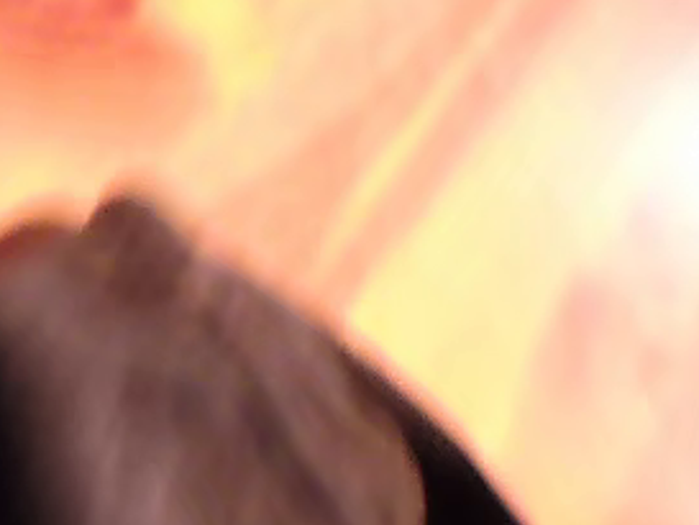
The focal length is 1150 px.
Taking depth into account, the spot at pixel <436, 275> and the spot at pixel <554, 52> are 8.0 cm apart.
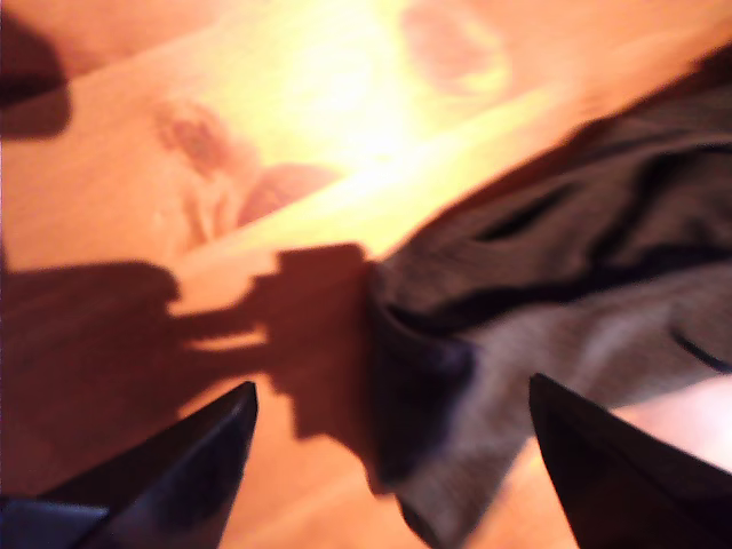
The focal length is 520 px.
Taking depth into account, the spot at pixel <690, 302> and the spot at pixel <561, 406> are 11.3 cm apart.
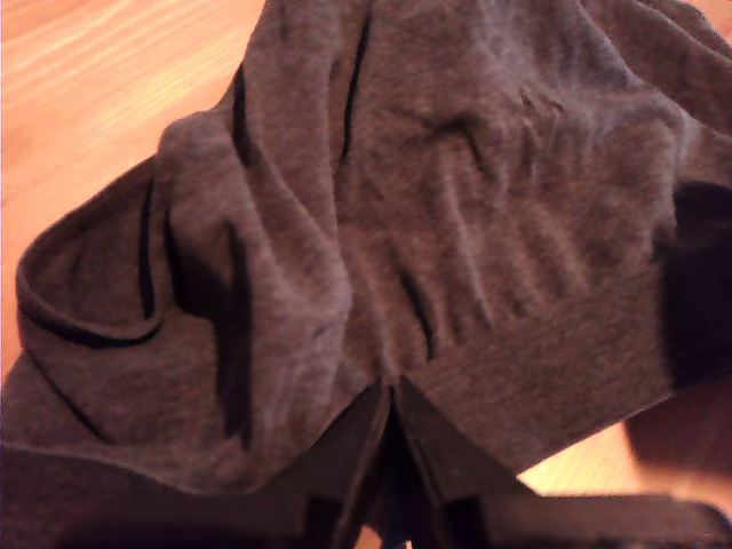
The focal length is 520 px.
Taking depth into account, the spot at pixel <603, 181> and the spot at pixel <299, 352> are 12.5 cm apart.
